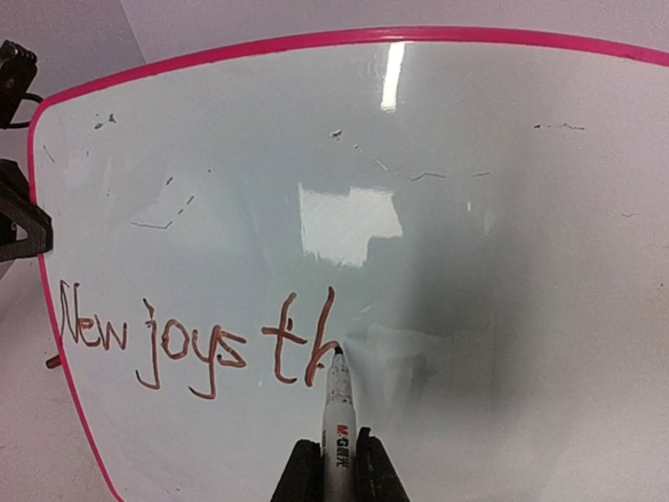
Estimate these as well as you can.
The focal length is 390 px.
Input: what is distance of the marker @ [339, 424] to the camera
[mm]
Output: 94 mm
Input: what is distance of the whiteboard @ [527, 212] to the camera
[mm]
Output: 128 mm
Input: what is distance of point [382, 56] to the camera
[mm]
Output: 129 mm
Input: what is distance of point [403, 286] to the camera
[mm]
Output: 146 mm
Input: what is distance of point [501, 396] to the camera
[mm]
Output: 145 mm
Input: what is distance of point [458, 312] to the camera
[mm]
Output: 142 mm
